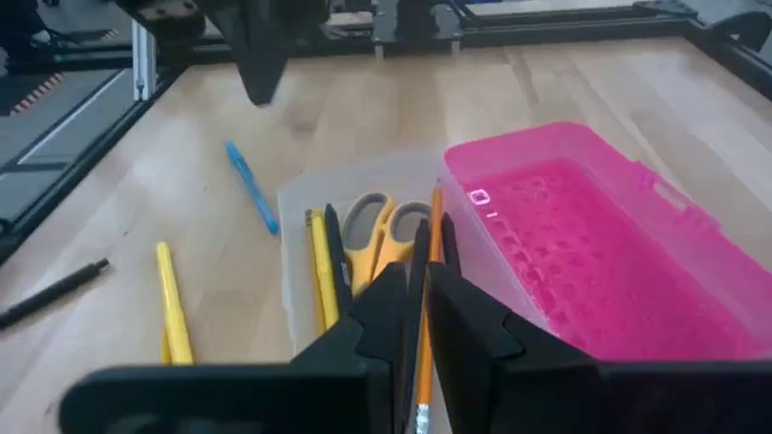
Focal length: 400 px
If the true camera distance of the orange pencil located at (425,414) were mistakenly recorded as the distance of the yellow-handled scissors, would the recorded value for the yellow-handled scissors be too low or too high? Answer: too low
If a background remover erased everything farther away than the nearer of the orange pencil located at (425,414) and the yellow pencil located at (309,212), would the orange pencil located at (425,414) survive? Answer: yes
If this photo were mirrored left-to-right, would the yellow pencil located at (309,212) then appear to the left of the orange pencil located at (425,414)? Answer: no
